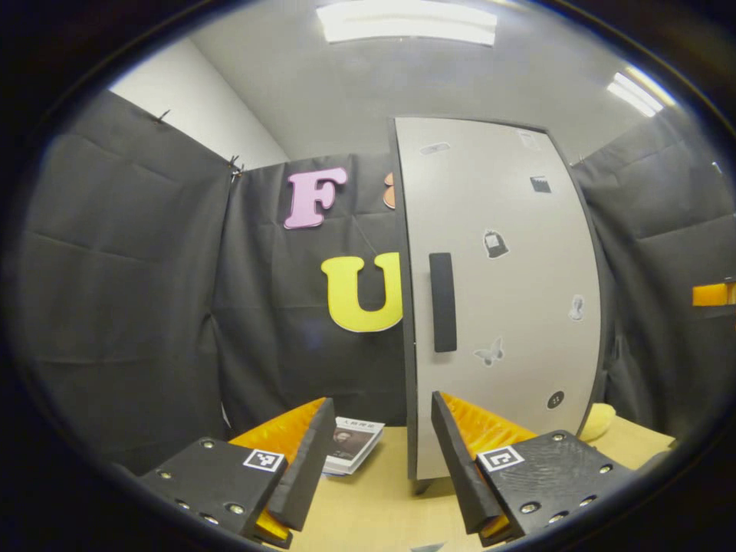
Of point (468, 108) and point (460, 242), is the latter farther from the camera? nope
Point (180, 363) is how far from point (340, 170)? 1197 millimeters
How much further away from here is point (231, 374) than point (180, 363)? 214 millimeters farther.
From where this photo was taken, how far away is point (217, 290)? That's 949 millimeters.
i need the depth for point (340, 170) 1099 millimeters, roughly.
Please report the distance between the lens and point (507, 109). That's 1462 millimeters.
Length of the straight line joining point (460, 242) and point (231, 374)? Around 1075 millimeters.
